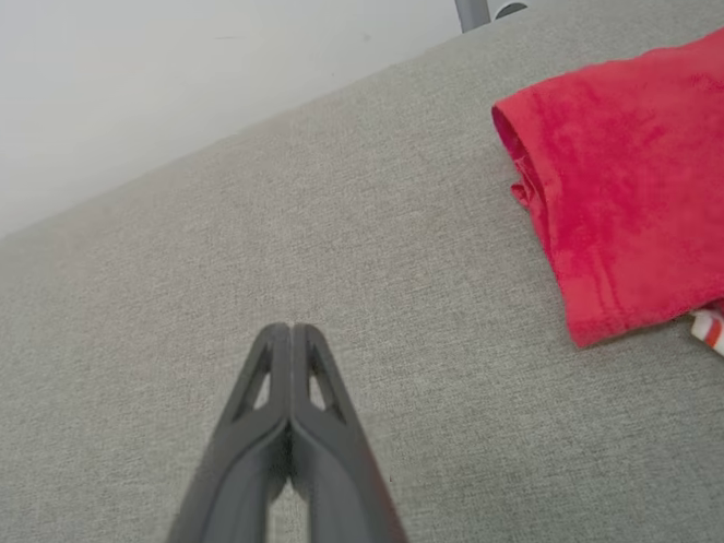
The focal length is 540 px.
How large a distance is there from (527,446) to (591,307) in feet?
0.181

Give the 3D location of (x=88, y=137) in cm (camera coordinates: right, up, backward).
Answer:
(-35.3, 17.6, -66.0)

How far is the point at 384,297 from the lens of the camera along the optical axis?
0.261 meters

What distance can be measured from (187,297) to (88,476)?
11.2 centimetres

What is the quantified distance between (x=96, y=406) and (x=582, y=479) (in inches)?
9.33

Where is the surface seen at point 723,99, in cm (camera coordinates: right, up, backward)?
(13.9, 6.6, -22.7)

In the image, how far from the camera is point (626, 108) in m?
0.241

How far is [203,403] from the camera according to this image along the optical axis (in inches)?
10.05

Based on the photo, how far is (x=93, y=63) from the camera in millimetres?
608

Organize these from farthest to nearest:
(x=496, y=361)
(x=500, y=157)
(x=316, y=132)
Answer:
(x=316, y=132)
(x=500, y=157)
(x=496, y=361)

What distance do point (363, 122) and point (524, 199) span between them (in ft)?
0.508

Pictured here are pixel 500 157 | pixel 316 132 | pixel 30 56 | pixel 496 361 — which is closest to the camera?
pixel 496 361

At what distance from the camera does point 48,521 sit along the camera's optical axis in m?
0.242

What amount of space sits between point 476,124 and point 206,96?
433 millimetres

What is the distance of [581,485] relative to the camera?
0.611 feet

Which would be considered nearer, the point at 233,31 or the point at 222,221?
the point at 222,221

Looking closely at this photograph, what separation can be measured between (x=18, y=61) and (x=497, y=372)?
66.0 centimetres

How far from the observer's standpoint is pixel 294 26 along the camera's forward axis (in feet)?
2.027

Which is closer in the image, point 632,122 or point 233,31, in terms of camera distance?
point 632,122

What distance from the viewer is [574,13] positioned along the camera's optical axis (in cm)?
39.4

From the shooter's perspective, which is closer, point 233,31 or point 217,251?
point 217,251

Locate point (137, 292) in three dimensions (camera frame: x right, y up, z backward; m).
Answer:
(-0.147, -0.013, -0.335)

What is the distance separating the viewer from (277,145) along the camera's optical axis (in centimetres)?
41.0
